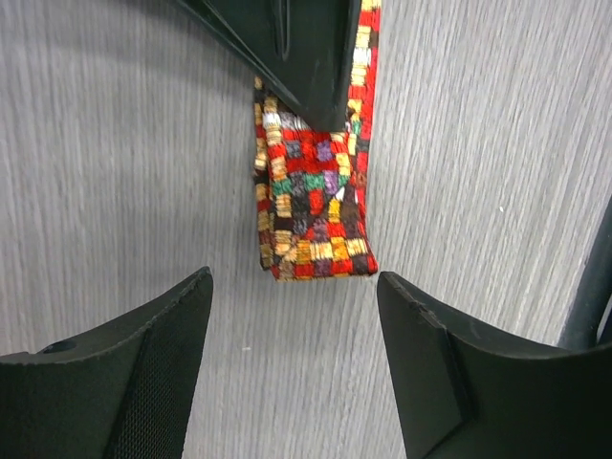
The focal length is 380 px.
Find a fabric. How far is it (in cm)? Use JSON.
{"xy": [311, 174], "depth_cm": 14.3}
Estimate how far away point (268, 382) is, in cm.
19.4
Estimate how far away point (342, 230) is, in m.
0.143
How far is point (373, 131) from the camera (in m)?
0.165
